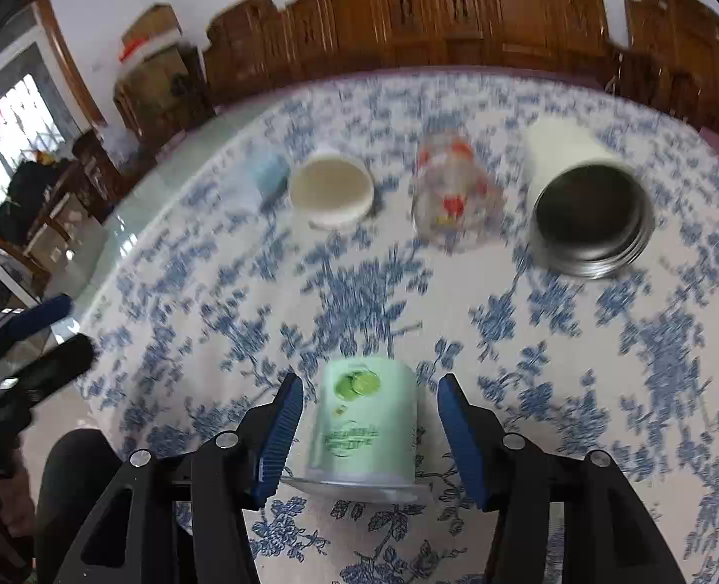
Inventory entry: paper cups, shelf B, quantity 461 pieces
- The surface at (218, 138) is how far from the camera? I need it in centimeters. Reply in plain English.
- The surface at (218, 138) has a depth from the camera of 64.0 cm.
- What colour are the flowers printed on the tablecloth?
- Blue
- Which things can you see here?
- There are several cups and cylindrical containers, a patterned cloth, a black gripper, carved wooden furniture and some cardboard boxes.
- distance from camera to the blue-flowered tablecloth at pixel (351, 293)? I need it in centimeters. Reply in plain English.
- The range from the camera to the blue-flowered tablecloth at pixel (351, 293) is 22.3 cm.
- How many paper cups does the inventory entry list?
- The entry lists 461 pieces.
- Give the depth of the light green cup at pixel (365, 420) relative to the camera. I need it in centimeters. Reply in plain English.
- In camera coordinates, the light green cup at pixel (365, 420) has a depth of 11.6 cm.
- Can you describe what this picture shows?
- A black two-fingered gripper is positioned around an upside-down cup on a table with a floral cloth, with other cups and containers lying farther back.
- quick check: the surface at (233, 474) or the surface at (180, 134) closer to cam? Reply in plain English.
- Of the surface at (233, 474) and the surface at (180, 134), nearest the camera position is the surface at (233, 474).
